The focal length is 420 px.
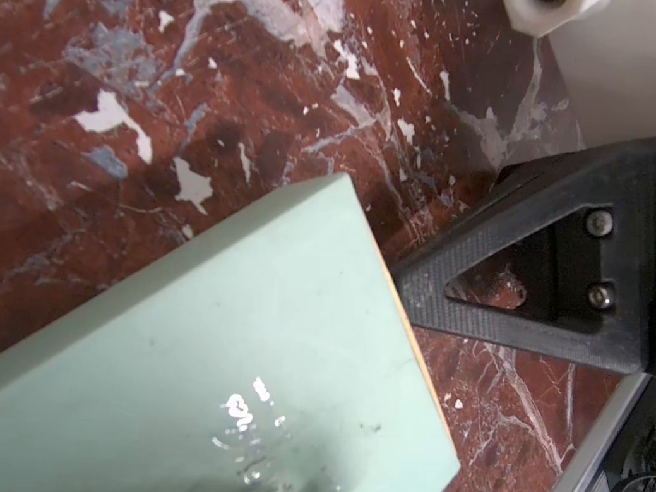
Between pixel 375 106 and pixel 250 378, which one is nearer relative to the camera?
pixel 250 378

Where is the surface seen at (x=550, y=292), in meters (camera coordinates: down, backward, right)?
(0.016, -0.145, 0.077)

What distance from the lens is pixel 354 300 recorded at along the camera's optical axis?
0.103 m

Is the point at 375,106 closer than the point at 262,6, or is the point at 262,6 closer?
the point at 262,6

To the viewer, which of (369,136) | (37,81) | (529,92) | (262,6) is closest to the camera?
(37,81)

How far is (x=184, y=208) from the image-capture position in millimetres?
115

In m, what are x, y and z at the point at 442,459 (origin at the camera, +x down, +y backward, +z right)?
(0.060, -0.120, 0.034)

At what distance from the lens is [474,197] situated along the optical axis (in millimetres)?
183

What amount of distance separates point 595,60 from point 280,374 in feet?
0.472

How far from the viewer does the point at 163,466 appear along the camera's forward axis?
78mm

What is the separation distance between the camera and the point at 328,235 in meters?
0.099

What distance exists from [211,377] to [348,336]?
3.4 centimetres

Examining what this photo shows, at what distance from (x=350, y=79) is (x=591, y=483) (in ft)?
0.872

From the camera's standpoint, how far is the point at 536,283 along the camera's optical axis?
0.493 ft

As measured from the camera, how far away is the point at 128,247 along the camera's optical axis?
108 mm

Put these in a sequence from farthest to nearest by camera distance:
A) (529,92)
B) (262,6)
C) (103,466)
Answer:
(529,92) → (262,6) → (103,466)

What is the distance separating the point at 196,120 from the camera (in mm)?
118

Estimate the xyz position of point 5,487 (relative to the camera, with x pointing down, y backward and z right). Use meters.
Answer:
(0.037, -0.067, -0.052)

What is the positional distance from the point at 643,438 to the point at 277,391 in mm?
296

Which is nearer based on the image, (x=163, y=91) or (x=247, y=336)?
(x=247, y=336)

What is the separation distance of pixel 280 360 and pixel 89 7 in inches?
3.45

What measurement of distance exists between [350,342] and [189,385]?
0.127ft

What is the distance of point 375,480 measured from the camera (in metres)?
0.106
